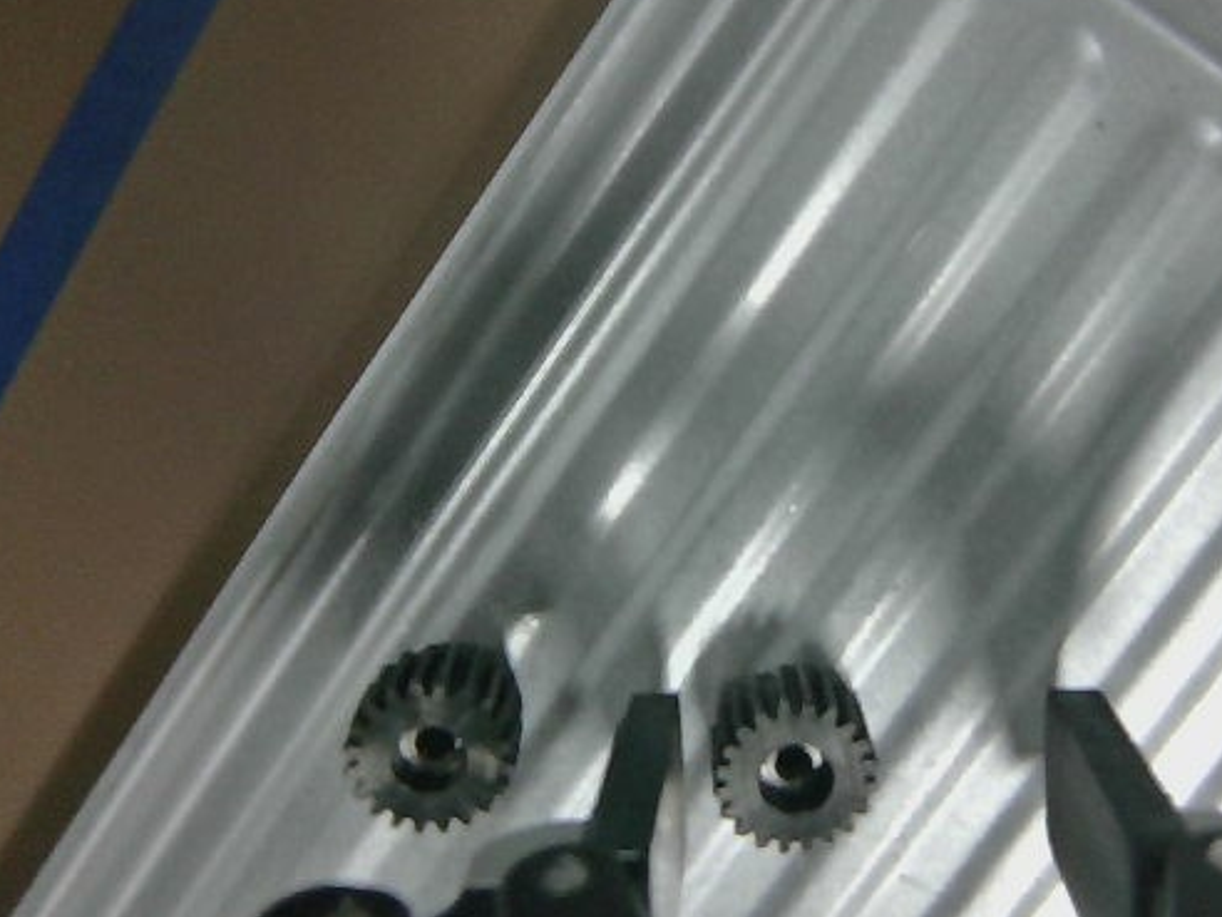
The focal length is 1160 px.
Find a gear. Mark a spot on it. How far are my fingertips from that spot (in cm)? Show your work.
Where the fingertips would meet: at (862, 756), depth ≈ 16.0 cm
Gear: at (438, 724), depth ≈ 14.6 cm
Forward = object depth − fingertip depth = 14.6 − 16.0 = -1.4 cm
Right of the fingertips ≈ -5.5 cm
Down from the fingertips ≈ -0.9 cm
Distance = √(forward² + right² + down²) = √((-1.4)² + (-5.5)² + (-0.9)²) = 5.7 cm
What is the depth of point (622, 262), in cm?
15.3
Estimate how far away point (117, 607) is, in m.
0.160
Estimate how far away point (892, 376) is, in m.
0.155
